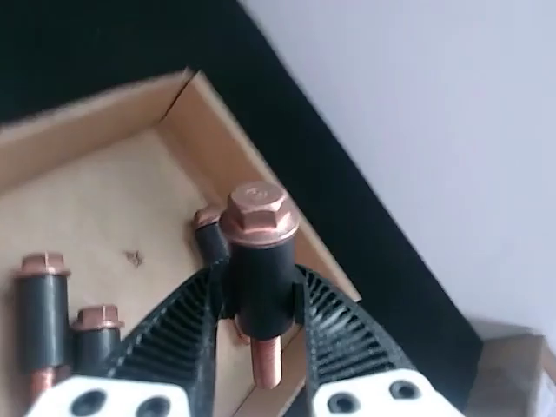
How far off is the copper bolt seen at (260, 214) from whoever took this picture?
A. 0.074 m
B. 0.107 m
B. 0.107 m
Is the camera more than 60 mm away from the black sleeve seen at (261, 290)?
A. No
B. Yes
B. Yes
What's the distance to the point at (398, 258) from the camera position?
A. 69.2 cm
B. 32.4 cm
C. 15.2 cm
B. 32.4 cm
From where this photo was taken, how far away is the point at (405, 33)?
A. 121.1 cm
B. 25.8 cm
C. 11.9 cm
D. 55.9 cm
B. 25.8 cm
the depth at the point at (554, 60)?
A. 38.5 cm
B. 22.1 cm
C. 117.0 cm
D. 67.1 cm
B. 22.1 cm
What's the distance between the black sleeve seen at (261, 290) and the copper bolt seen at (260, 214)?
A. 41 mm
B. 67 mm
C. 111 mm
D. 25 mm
D. 25 mm
